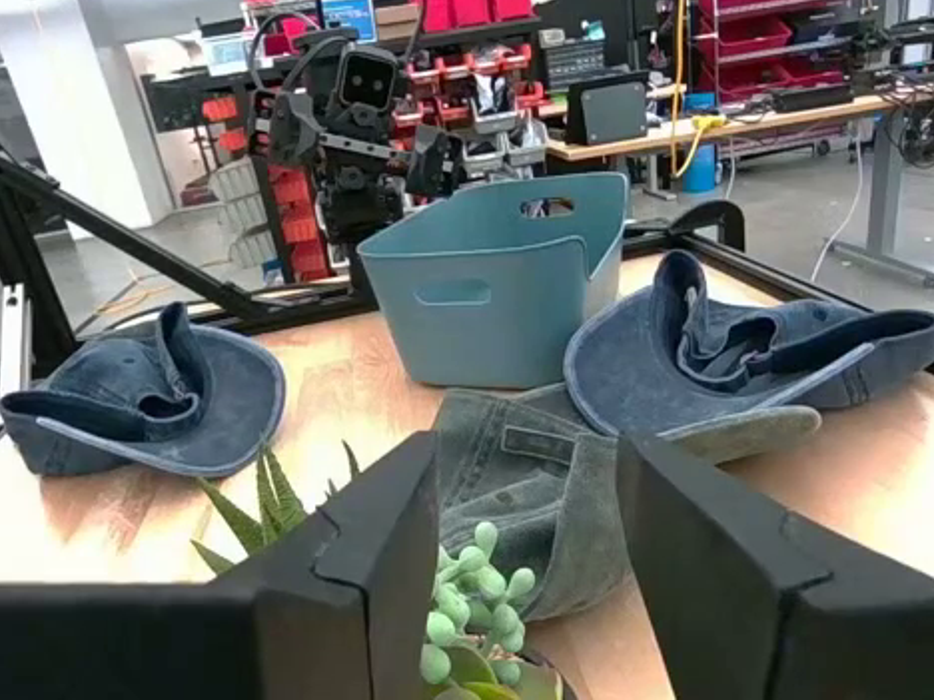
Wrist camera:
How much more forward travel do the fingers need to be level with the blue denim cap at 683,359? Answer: 327 millimeters
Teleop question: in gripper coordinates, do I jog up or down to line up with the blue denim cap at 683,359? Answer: Down
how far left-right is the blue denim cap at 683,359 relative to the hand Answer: Right: 147 millimeters
